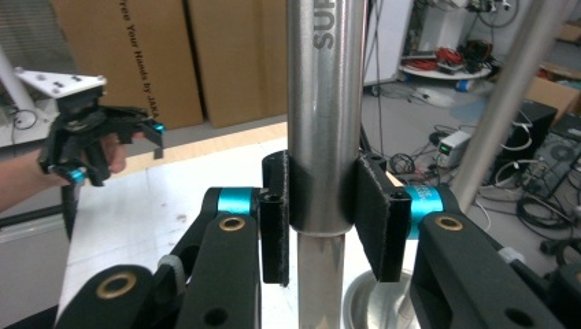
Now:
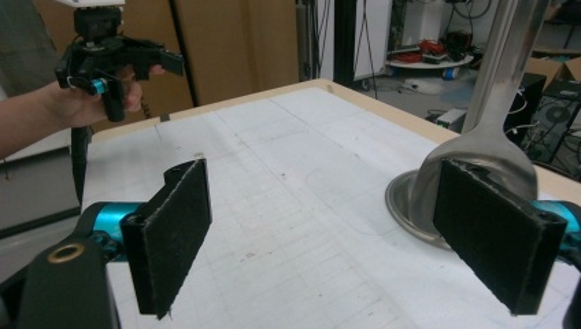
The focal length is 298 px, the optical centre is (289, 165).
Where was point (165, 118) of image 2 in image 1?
[158, 155]
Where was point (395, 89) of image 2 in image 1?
[405, 98]
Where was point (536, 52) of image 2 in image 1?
[555, 74]
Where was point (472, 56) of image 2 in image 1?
[489, 70]
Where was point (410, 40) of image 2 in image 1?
[427, 46]
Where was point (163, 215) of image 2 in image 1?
on the gripper
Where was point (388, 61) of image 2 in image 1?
[402, 66]
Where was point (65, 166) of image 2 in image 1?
hidden
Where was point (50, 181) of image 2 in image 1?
hidden
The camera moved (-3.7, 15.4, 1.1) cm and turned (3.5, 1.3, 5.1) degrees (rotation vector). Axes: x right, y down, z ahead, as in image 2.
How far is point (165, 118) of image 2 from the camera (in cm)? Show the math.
Match in image 1: (158, 155)
Lens distortion: small
Corrected for the turn = (158, 155) rotated by (-3.5, -1.3, -5.1) degrees = (150, 185)
Disparity in y = 185 - 118 = 67 px
Pixels from centre = 185 - 165 = 20 px
Depth = (focal length * move down - pixels from centre * move ahead) / disparity = (298 * 15.4 - 20 * 1.1) / 67 = (4589.2 - 22) / 67 = 4567.2 / 67 = 68.2 cm
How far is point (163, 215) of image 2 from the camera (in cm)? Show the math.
Match in image 1: it moves with the camera, so can't triangulate
Estimated depth ~ 7.1 cm
